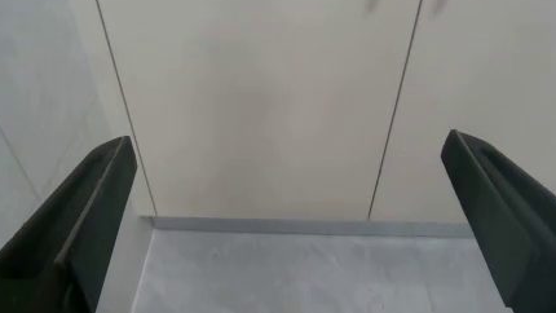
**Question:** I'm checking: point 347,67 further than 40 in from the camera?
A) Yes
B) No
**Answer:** B

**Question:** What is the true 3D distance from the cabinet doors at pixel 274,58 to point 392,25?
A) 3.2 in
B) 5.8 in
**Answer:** B

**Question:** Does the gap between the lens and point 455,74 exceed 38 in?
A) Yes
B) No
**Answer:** B

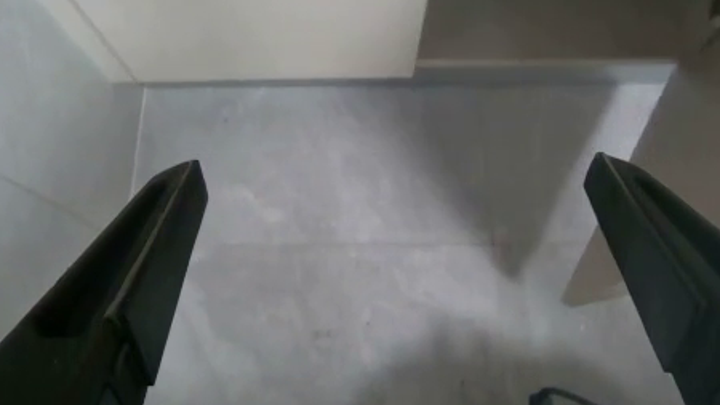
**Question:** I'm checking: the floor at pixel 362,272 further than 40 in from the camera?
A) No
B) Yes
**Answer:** A

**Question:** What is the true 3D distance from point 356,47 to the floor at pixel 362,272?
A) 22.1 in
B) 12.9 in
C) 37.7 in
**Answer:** B

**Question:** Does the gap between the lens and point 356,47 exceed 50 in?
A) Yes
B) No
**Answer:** B

